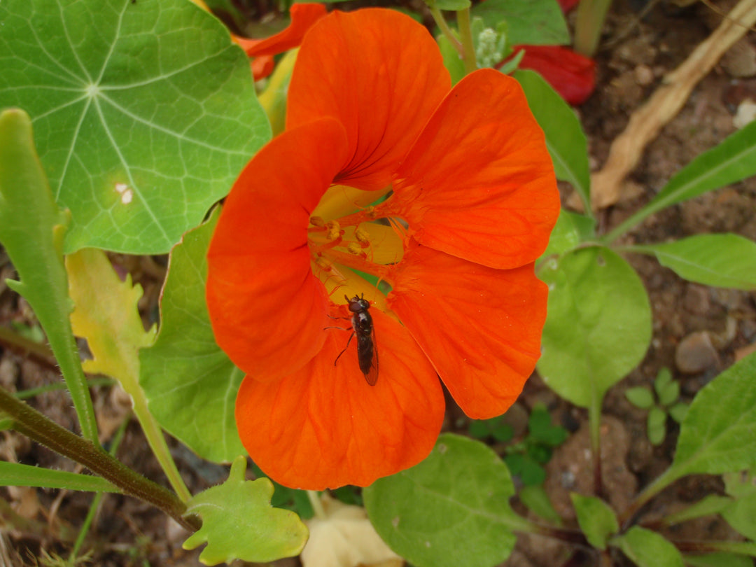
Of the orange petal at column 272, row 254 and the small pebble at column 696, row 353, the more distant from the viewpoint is the small pebble.
